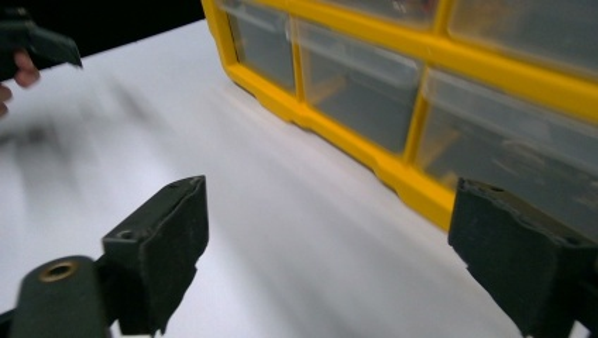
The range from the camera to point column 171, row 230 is 2.9 in.
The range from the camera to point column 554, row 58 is 4.9 in.
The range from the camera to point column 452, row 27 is 5.9 in.
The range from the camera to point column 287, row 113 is 12.0 in.
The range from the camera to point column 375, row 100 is 8.5 in.
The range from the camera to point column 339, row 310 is 7.2 in.
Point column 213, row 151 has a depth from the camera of 11.6 in.
